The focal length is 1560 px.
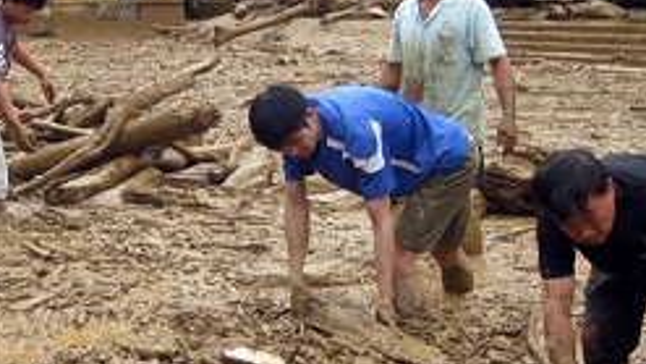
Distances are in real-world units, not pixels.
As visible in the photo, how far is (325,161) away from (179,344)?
100 cm

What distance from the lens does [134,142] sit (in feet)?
36.5

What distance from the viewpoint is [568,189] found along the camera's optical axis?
504 centimetres

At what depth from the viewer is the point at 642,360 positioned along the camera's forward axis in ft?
22.3

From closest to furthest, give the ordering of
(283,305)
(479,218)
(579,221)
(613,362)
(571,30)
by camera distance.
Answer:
(579,221), (613,362), (283,305), (479,218), (571,30)

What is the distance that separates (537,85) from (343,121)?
14838mm

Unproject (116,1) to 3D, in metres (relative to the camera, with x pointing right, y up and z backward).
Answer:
(-5.40, 4.72, -40.39)

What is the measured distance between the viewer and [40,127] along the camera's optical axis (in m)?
12.1

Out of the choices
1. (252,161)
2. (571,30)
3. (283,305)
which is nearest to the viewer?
(283,305)

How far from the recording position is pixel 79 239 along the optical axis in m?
9.24

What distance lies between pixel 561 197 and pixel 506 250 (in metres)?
4.40

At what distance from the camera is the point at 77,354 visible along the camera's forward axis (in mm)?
6420

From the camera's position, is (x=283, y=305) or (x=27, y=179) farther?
(x=27, y=179)

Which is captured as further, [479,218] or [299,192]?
[479,218]

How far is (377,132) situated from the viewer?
6626 mm

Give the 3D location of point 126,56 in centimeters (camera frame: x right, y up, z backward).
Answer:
(-378, 242, -2981)

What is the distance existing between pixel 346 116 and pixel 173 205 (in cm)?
451

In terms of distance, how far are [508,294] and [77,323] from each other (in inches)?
91.8

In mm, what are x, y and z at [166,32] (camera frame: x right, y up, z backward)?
(-3848, 3658, -38010)

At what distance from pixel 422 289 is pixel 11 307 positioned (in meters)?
2.05

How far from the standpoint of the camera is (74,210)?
10422 millimetres

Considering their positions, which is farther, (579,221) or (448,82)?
(448,82)

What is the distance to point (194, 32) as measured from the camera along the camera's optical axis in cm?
3709
